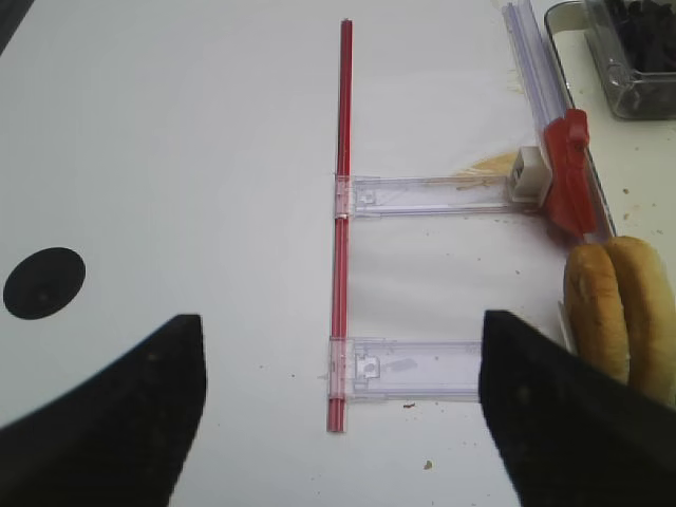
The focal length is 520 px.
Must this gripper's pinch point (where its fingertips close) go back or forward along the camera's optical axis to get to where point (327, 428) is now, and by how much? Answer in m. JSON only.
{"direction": "forward", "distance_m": 0.193}

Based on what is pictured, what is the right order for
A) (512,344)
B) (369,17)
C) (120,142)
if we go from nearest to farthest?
(512,344)
(120,142)
(369,17)

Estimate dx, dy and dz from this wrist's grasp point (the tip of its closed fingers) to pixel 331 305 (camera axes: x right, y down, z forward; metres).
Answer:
(-0.007, 0.025, 0.237)

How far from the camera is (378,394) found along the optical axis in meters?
0.323

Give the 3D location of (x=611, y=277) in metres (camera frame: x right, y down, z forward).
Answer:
(0.134, 0.024, 0.257)

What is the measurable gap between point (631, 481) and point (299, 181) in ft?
1.221

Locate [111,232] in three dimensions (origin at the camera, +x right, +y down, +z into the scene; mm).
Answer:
(-179, 3, 408)

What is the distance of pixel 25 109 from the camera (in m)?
0.499

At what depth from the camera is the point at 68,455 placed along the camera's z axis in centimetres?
6.4

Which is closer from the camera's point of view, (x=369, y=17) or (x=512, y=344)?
(x=512, y=344)

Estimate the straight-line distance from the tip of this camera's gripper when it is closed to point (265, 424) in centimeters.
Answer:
22.3

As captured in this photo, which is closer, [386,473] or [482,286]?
[386,473]

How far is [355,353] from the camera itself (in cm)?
33.8

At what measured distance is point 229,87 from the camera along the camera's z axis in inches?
19.38

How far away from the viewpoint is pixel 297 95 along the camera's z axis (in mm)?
478

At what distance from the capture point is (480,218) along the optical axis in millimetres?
388

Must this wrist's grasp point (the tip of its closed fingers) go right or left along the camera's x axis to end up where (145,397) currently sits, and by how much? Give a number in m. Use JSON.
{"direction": "left", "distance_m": 0.034}

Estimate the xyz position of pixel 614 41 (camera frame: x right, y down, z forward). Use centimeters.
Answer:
(22.4, -15.3, 42.5)

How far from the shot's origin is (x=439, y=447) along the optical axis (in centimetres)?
30.4

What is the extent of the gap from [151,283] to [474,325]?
231 millimetres

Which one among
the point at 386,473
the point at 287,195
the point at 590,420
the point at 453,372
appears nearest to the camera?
the point at 590,420

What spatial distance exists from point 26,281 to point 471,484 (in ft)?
1.114

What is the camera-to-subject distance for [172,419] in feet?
0.331

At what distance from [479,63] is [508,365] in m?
0.429

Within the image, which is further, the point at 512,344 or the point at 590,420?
the point at 512,344

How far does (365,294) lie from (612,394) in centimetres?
28.2

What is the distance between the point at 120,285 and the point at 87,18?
353 millimetres
